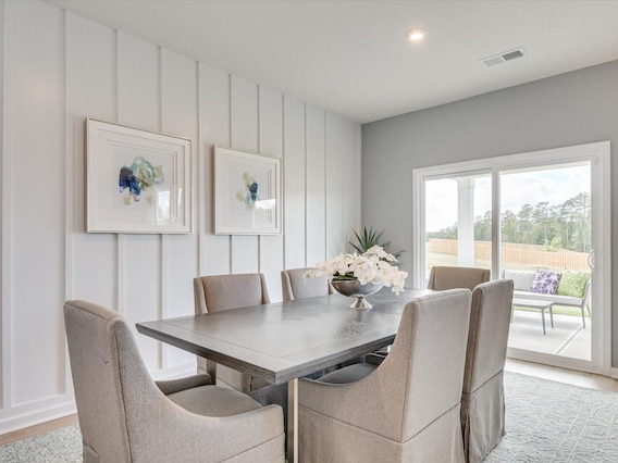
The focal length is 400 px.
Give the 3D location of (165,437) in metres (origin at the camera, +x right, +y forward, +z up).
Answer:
(-0.41, 1.16, -0.60)

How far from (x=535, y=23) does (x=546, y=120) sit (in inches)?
46.8

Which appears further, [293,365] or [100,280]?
[100,280]

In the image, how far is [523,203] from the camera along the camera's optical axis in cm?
379

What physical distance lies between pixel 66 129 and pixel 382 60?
2409mm

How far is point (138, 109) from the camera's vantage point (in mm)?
3041

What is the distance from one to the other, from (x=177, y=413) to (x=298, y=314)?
40.1 inches

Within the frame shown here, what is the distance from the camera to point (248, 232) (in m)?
3.72

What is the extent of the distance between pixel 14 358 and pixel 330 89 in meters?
3.32

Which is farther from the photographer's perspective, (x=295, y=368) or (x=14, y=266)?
(x=14, y=266)

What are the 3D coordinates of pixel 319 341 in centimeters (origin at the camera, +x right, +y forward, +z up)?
(4, 158, -44)

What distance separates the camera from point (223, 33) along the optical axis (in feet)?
9.53

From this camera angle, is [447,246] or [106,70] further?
[447,246]

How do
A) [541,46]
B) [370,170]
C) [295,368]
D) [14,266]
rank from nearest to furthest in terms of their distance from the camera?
1. [295,368]
2. [14,266]
3. [541,46]
4. [370,170]

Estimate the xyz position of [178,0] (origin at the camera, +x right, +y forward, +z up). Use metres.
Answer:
(-0.81, 2.51, 1.44)

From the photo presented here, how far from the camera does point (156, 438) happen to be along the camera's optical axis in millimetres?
1147

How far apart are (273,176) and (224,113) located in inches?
29.7

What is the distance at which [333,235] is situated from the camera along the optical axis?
473 cm

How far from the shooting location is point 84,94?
2769mm

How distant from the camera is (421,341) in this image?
54.7 inches

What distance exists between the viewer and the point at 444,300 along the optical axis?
1.47 meters

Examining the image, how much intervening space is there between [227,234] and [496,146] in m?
2.77

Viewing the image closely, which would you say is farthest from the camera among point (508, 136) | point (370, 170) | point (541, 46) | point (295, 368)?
point (370, 170)
